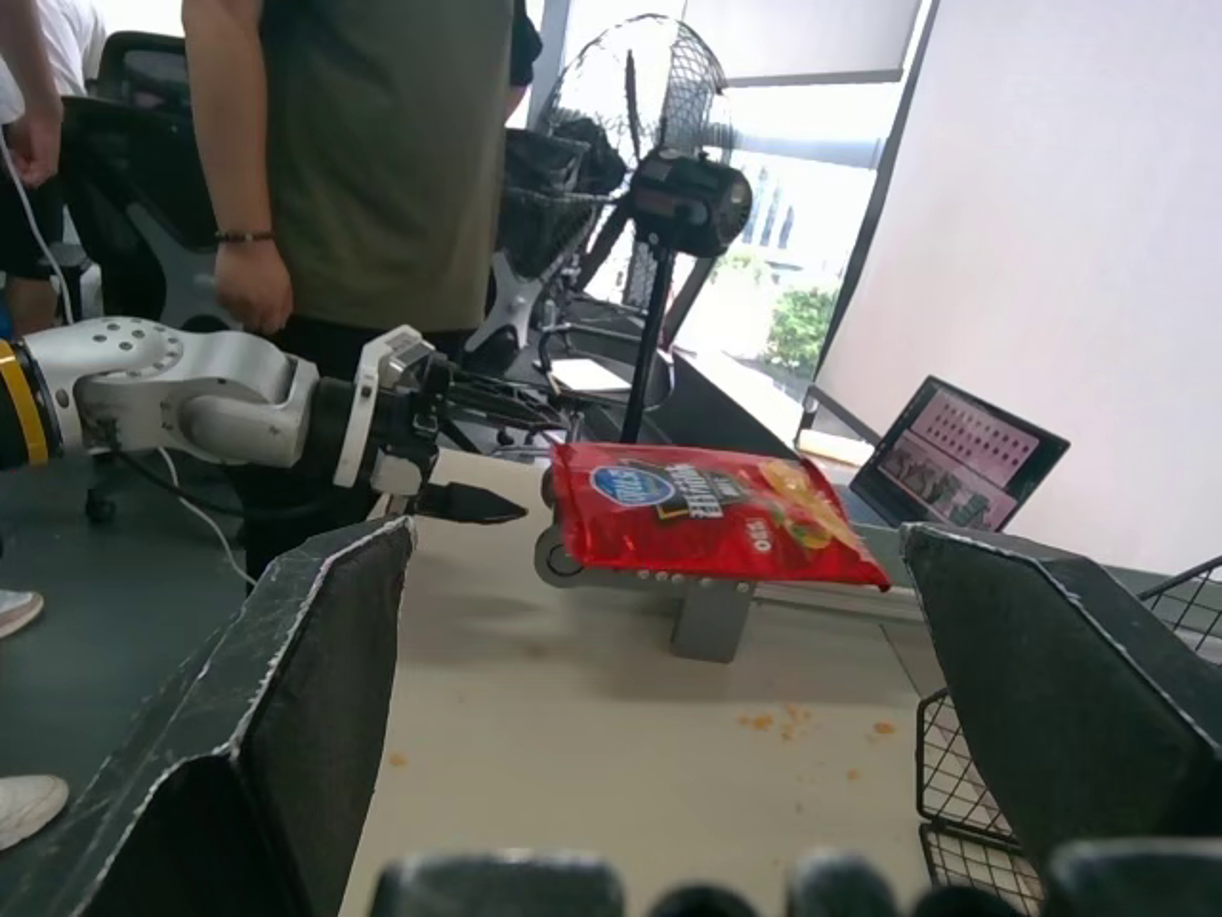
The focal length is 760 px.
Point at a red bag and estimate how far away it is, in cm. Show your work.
Location: (642, 507)
Edge pixels: (558, 502), (847, 523)
Apparent size = sqrt((847 - 558)^2 + (523 - 502)^2) = 290 px
Real size: about 18.6 cm
Distance = focal length * real size / apparent size = 760 * 18.6 / 290 = 48.7 cm
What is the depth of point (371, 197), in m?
0.905
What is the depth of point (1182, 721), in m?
0.060
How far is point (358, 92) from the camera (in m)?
0.877
